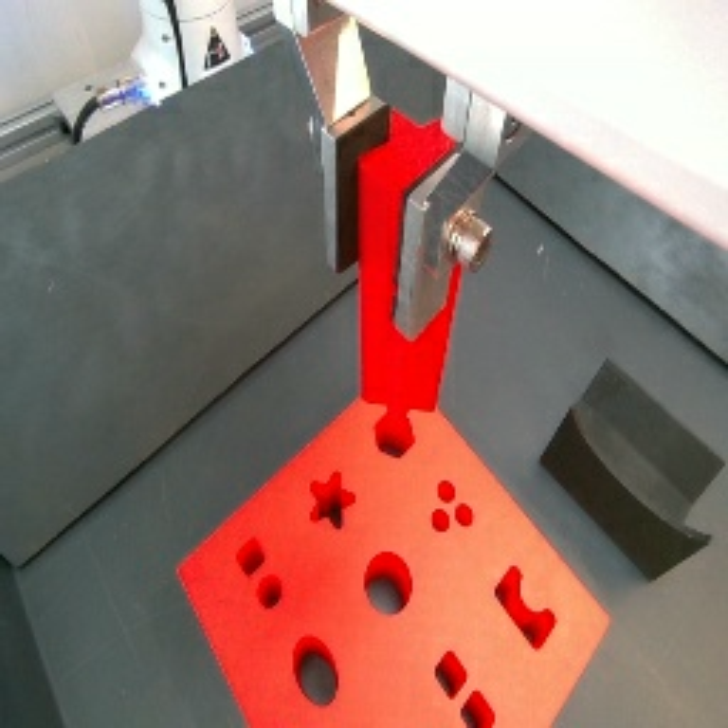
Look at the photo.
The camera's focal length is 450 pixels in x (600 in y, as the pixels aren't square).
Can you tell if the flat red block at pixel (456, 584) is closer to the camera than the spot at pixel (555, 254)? Yes.
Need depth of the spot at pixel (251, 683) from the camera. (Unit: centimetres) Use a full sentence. The depth of the spot at pixel (251, 683) is 30.1 centimetres.
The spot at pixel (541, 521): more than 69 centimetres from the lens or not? No.
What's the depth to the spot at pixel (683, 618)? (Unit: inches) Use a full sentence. From where the picture was taken, the spot at pixel (683, 618) is about 14.8 inches away.
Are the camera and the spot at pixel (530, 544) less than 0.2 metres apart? No.
